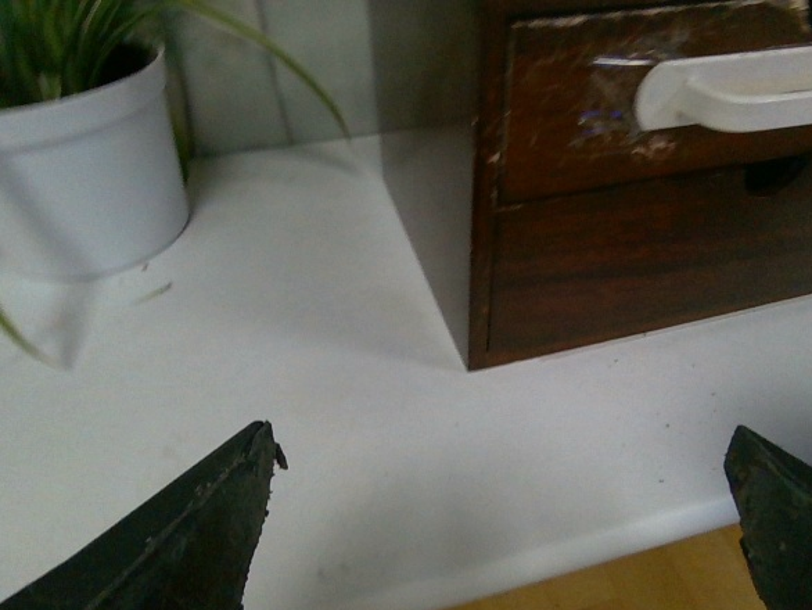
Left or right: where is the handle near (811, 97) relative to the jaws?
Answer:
Right
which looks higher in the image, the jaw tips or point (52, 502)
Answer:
The jaw tips
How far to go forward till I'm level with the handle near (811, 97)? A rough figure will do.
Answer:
0.16 m
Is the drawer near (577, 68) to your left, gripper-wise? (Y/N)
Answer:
N
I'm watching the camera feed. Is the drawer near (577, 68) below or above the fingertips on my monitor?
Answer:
Above
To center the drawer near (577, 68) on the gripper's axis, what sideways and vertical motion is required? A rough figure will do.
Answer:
Right: 0.04 m, then up: 0.05 m
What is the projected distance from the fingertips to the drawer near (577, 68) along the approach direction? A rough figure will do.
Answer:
0.17 m
